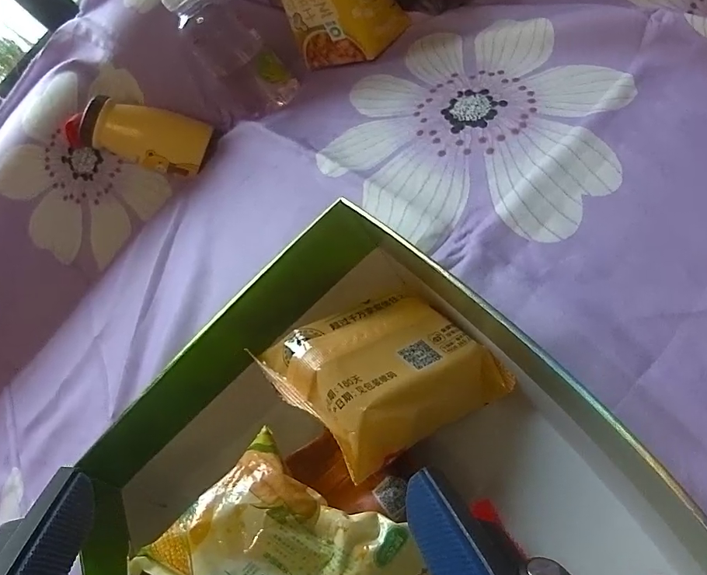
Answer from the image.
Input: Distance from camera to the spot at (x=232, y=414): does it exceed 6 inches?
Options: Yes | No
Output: Yes
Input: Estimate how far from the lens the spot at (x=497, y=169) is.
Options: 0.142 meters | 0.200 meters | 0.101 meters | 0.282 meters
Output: 0.282 meters
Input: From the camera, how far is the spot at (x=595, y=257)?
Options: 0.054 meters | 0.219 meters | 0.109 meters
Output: 0.219 meters
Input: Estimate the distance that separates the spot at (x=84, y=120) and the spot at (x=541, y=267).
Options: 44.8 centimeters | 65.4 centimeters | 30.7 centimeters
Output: 44.8 centimeters
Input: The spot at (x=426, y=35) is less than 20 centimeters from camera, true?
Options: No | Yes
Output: No
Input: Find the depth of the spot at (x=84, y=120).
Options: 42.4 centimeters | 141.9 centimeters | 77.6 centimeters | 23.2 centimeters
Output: 42.4 centimeters
